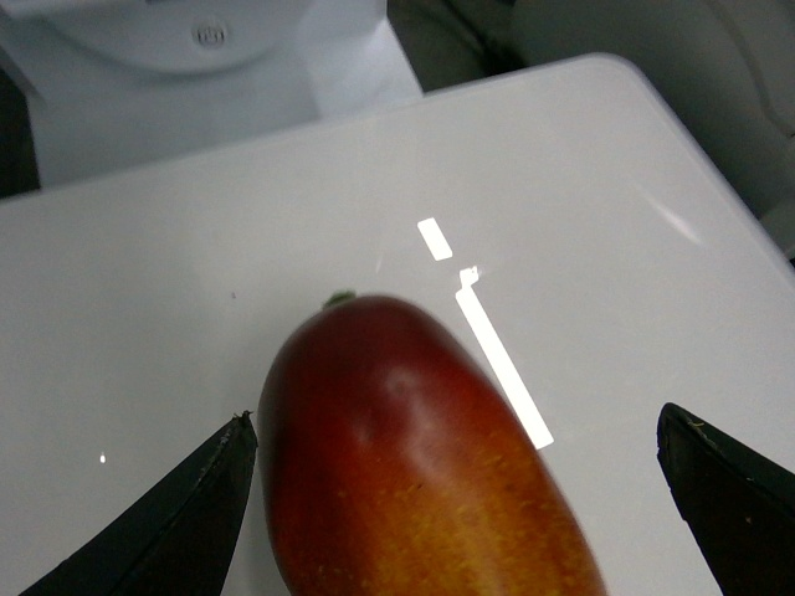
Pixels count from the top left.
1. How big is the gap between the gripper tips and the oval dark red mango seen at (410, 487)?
Roughly 16 mm
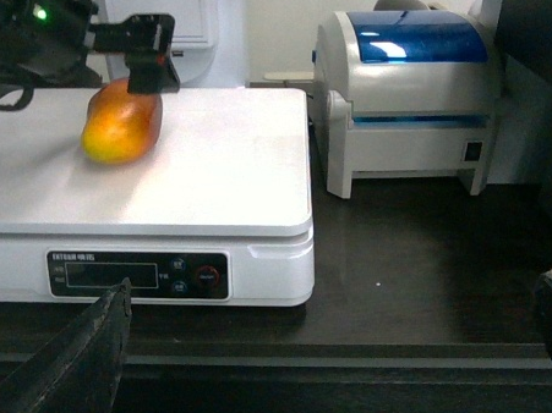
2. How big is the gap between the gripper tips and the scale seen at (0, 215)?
Roughly 334 mm
